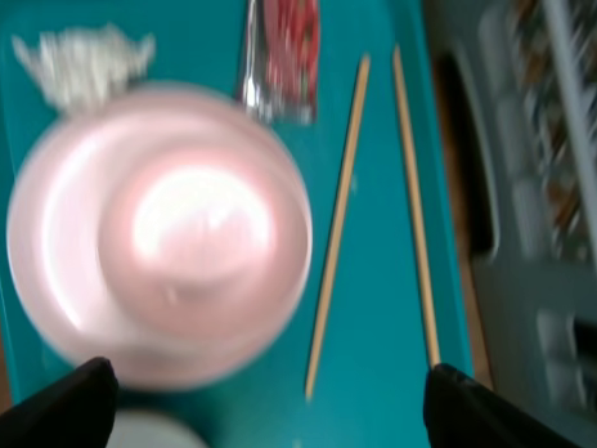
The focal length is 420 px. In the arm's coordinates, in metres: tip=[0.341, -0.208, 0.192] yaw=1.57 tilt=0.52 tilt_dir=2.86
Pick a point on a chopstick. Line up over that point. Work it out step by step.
Chopstick: at (353, 133)
Where the gripper would land: (226, 296)
Offset right in the picture ≈ 0.088 m
Offset up in the picture ≈ 0.115 m
Picture right, in the arm's axes = (cos(yaw), sin(yaw)) = (cos(1.57), sin(1.57)) = (0.001, 1.000)
Picture up, in the arm's axes = (-sin(yaw), cos(yaw)) = (-1.000, 0.001)
Move = offset right × picture right + offset up × picture up = 0.088 × (0.001, 1.000) + 0.115 × (-1.000, 0.001) = (-0.115, 0.088) m
Target = tip + move = (0.341, -0.208) + (-0.115, 0.088) = (0.226, -0.120) m
Distance to move = √((-0.115)² + 0.088²) = 0.145 m
Already lined up (within 0.02 m)? 0.145 ≥ 0.02, so no
